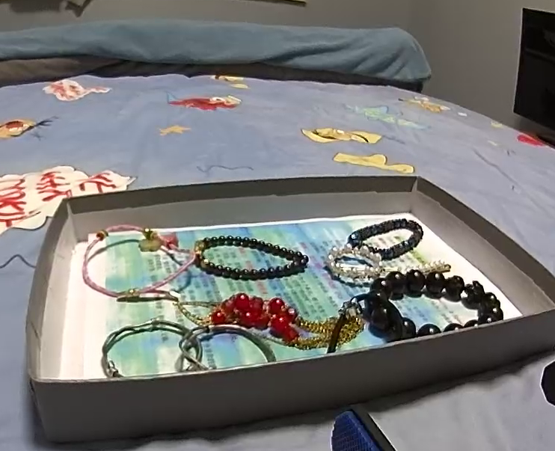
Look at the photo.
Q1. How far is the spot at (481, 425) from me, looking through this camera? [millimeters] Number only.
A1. 189

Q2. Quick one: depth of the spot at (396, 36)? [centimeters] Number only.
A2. 132.6

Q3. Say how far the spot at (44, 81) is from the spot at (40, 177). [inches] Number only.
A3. 29.3

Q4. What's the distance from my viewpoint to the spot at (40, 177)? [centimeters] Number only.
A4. 40.3

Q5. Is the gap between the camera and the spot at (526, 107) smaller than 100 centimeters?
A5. No

